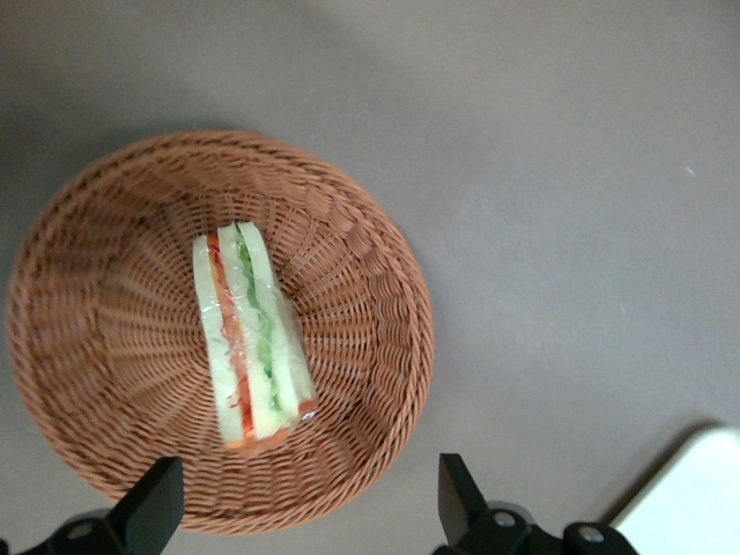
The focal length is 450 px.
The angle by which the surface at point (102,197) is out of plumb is 24°.
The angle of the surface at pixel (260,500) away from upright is 34°.
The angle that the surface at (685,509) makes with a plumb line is 88°.
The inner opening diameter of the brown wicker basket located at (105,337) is 11 in.
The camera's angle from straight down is 11°.
